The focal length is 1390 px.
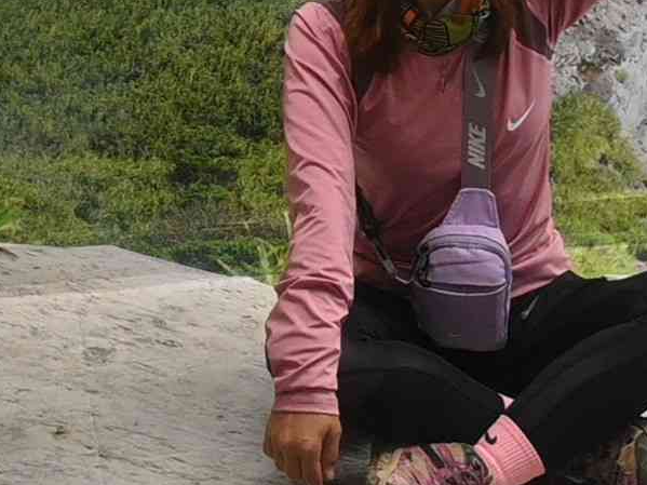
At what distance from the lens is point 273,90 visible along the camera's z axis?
8.16ft

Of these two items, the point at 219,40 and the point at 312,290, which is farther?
the point at 219,40

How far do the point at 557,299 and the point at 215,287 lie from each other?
92 centimetres

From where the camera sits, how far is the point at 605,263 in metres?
2.58

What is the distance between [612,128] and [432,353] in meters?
1.20

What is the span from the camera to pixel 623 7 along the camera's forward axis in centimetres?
268

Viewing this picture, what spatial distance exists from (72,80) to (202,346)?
547 millimetres

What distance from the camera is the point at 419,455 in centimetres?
155

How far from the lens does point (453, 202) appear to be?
1.66 metres

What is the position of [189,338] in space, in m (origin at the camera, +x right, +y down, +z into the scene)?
(-0.21, 0.15, 2.24)

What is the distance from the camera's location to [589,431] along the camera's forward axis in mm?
1592

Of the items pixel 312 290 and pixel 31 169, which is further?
pixel 31 169

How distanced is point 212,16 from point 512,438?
3.76 feet

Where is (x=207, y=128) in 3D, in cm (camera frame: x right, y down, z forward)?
(-20, -20, 248)

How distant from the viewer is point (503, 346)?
5.59 feet

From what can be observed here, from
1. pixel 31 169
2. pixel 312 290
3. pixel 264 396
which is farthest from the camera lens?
pixel 31 169

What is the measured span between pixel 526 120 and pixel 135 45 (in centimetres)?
98

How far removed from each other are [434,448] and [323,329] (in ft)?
0.65

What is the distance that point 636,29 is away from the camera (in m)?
2.67

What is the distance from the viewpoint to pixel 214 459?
5.98 ft

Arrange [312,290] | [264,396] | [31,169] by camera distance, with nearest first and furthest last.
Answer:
[312,290] < [264,396] < [31,169]

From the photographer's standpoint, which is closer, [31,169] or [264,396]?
[264,396]

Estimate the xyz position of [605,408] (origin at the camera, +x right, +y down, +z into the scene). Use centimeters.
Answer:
(33, 19, 158)
